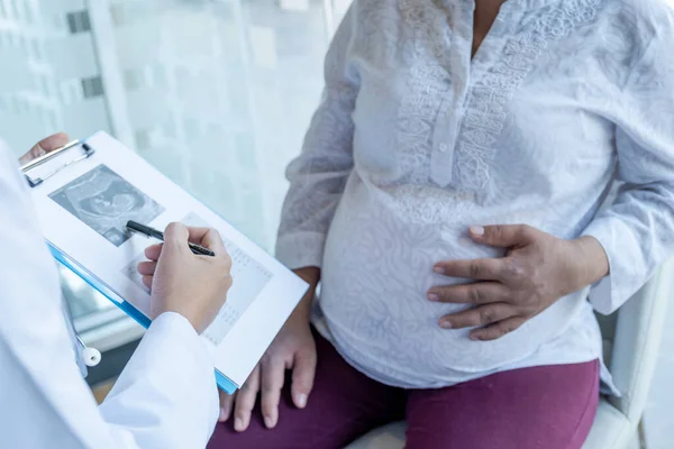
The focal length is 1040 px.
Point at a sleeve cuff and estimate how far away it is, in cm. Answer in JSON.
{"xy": [617, 265], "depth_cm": 110.1}
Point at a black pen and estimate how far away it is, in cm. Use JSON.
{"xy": [161, 237], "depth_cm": 102.2}
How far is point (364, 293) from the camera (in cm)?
115.0
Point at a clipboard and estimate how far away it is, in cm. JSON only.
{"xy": [84, 155], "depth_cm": 105.2}
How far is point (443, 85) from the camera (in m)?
1.110
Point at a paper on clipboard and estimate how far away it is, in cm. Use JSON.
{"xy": [118, 252], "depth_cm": 100.9}
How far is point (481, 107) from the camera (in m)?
1.089
